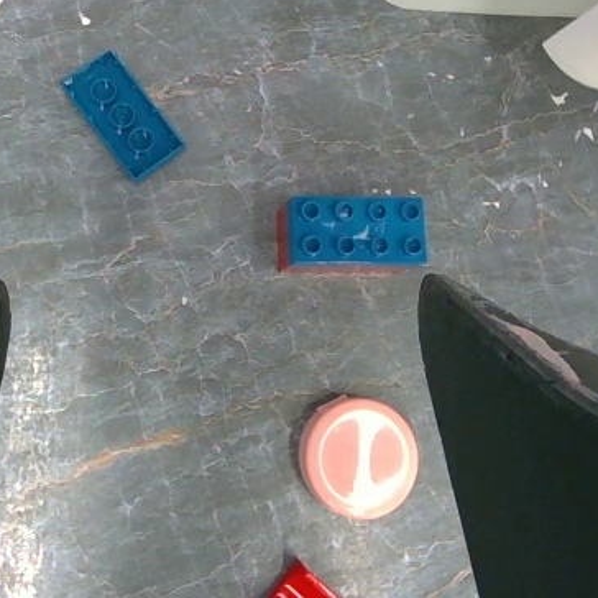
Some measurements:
Once the image is turned upside down by a half-turn rotation, is the round pink disc at [355, 441] on the right or left of the blue brick at [143, 142]?

left

Which of the blue brick at [143, 142] or the round pink disc at [355, 441] survives longer if the picture is cropped upward from its bottom?

the blue brick

If you cropped inward from the right edge of this photo, which would be cut off first, the round pink disc at [355, 441] or the blue brick at [143, 142]?

the round pink disc

